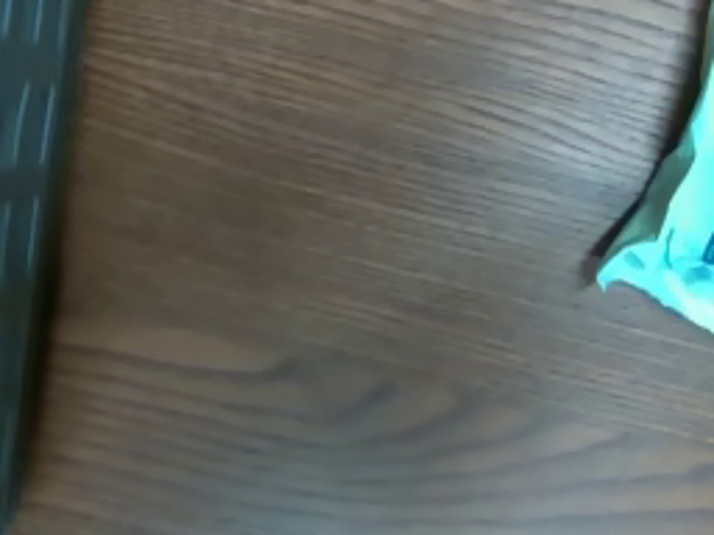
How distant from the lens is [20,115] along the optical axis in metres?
0.289

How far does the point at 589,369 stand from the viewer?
338mm

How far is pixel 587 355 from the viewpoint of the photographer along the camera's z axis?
0.337 meters

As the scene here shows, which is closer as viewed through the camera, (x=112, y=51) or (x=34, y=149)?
(x=34, y=149)

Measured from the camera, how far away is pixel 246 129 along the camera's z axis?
34.5 centimetres

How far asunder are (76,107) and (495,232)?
161 millimetres

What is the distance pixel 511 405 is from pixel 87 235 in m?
0.173

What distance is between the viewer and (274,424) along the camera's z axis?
1.176ft

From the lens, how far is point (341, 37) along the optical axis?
335 mm

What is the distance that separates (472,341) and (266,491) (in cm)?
10.1

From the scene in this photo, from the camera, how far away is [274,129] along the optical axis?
13.51 inches

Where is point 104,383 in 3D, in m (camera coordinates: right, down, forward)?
(-0.095, 0.045, 0.366)

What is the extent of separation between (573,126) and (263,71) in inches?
4.53

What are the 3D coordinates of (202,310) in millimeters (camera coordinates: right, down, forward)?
(-57, 17, 356)

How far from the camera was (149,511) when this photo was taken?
371mm

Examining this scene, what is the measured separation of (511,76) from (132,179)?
0.478 ft

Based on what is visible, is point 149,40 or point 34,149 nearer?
point 34,149

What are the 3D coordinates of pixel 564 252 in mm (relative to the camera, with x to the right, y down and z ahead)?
(78, -6, 333)

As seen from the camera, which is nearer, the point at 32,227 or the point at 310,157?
the point at 32,227

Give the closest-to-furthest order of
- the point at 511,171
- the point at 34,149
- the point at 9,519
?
the point at 34,149 → the point at 511,171 → the point at 9,519

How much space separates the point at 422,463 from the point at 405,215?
97 millimetres

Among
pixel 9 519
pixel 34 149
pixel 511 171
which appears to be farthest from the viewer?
pixel 9 519

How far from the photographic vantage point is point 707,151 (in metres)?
0.293
